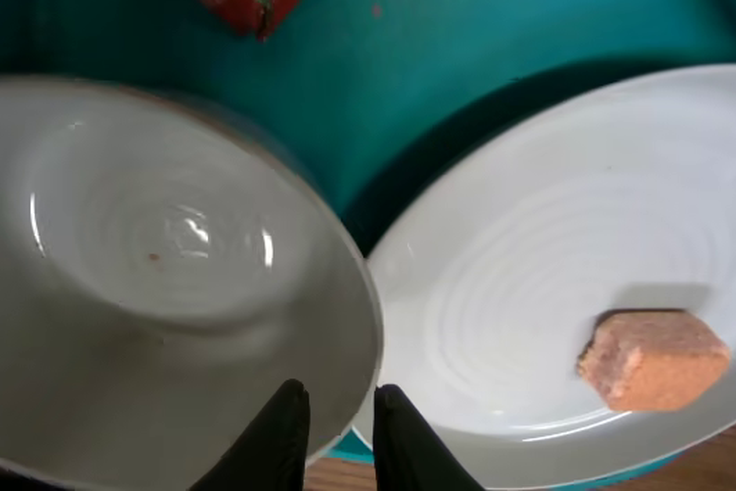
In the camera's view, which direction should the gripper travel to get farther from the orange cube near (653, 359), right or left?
left
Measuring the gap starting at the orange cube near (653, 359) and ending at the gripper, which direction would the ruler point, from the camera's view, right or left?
left
